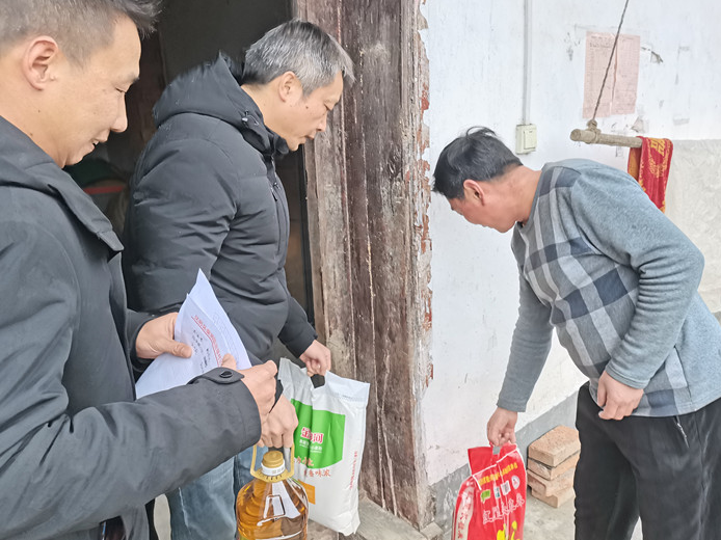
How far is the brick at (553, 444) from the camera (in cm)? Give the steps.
Edges: (528, 458), (575, 429)
Real span: about 22.5 cm
Span in pixels = sqrt((575 - 528)^2 + (458 - 429)^2) = 55 px
Focal length: about 620 px
Distance from the camera = focal length * real span / span in pixels = 620 * 22.5 / 55 = 253.6 cm
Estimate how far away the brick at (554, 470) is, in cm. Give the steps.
Edges: (527, 466), (577, 460)
Real span: about 20.6 cm
Span in pixels = sqrt((577 - 527)^2 + (466 - 460)^2) = 50 px
Distance from the camera = focal length * real span / span in pixels = 620 * 20.6 / 50 = 255.4 cm
